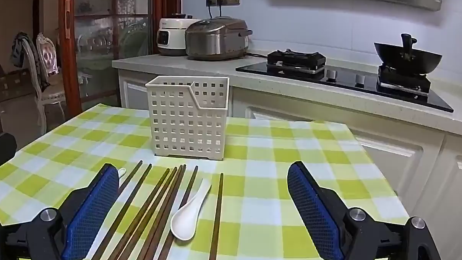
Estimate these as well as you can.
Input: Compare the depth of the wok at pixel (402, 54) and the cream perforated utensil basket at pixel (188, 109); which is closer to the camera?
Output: the cream perforated utensil basket
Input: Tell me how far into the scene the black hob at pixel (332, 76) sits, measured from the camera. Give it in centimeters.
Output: 67.6 centimeters
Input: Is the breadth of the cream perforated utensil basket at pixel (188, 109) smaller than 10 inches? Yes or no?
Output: yes
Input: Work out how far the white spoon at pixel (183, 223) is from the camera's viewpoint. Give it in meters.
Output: 0.273 meters
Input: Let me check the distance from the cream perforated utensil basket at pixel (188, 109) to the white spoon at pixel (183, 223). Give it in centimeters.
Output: 20.3 centimeters
